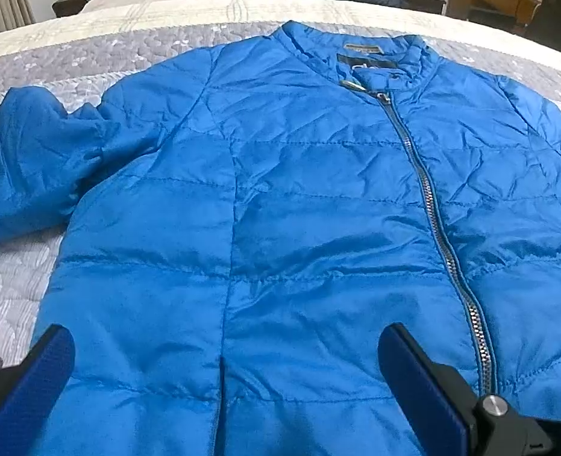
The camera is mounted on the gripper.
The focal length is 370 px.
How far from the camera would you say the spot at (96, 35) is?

about 0.438 metres

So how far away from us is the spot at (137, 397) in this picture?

about 0.136 metres

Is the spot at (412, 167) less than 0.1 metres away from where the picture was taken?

no

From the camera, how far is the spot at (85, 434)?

about 0.122 metres

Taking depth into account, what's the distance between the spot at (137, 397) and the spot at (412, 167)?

about 0.219 metres

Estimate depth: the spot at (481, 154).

about 0.264 metres

